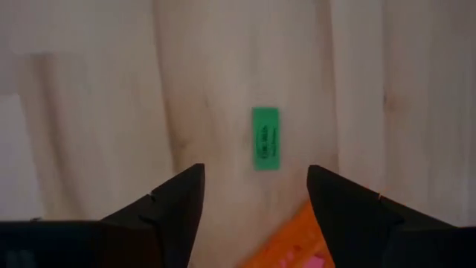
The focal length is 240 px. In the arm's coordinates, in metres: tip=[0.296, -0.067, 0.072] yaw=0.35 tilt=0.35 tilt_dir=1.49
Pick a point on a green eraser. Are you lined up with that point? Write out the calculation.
Green eraser: at (265, 139)
Going straight down, the gripper lands at: (236, 156)
Offset right in the image ~ 0.024 m
Offset up in the image ~ 0.014 m
Image right, in the arm's axes = (cos(yaw), sin(yaw)) = (cos(0.35), sin(0.35)) = (0.939, 0.343)
Image up, in the arm's axes = (-sin(yaw), cos(yaw)) = (-0.343, 0.939)
Move = offset right * image right + offset up * image up = 0.024 * (0.939, 0.343) + 0.014 * (-0.343, 0.939) = (0.018, 0.021) m
Target = tip + move = (0.296, -0.067) + (0.018, 0.021) = (0.314, -0.046) m
Length of the move = sqrt(0.018**2 + 0.021**2) = 0.028 m
Lined up (within 0.02 m)? 0.028 >= 0.02, so no
